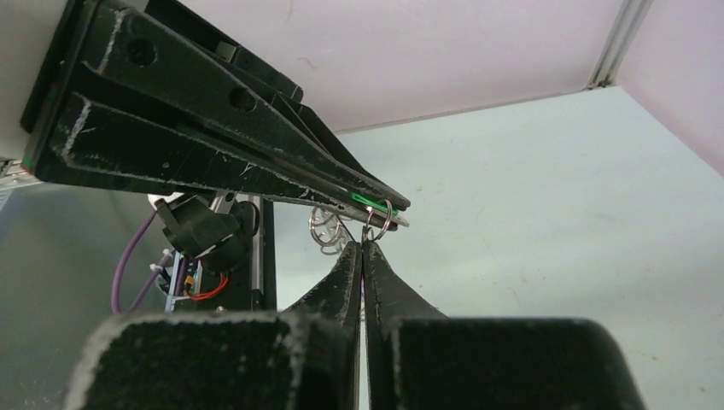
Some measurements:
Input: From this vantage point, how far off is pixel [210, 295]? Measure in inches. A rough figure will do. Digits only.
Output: 20
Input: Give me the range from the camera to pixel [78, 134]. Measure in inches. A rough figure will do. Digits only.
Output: 4
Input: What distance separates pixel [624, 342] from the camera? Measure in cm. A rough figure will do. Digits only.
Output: 43
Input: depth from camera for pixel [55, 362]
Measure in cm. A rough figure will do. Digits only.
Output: 47
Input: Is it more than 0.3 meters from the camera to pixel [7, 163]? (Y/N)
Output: Y
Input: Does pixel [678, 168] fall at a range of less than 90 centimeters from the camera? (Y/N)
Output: Y
